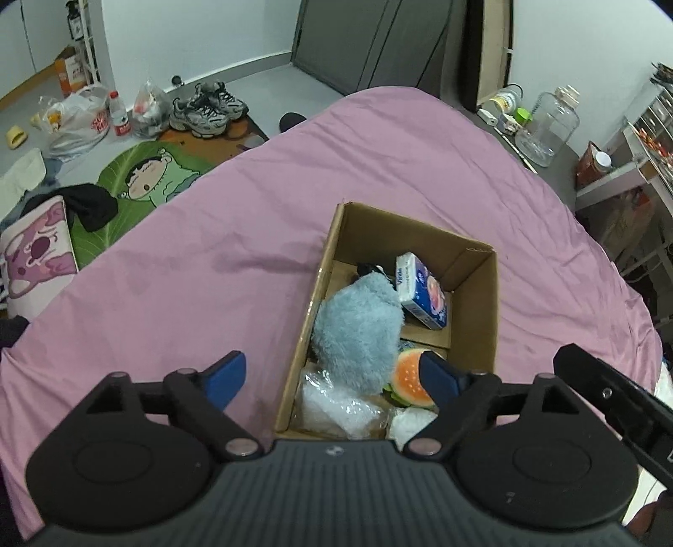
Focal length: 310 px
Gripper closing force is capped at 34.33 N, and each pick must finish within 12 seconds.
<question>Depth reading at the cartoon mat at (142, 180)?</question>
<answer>83.7 cm</answer>
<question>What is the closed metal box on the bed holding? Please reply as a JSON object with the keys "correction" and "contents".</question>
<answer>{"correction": "The box is open and made of cardboard, not closed and metal.", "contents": ["a fluffy blue-gray item", "a blue and white pack", "a burger-like item", "clear plastic packaging"]}</answer>
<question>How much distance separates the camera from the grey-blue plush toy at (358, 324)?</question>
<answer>23.2 cm</answer>
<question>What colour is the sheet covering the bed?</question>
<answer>Pinkish purple.</answer>
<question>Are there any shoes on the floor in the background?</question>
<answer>Yes, there are.</answer>
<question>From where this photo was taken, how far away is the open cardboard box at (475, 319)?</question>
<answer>26.6 cm</answer>
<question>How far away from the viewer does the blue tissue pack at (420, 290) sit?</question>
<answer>27.1 cm</answer>
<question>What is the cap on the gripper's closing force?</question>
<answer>34.33 N</answer>
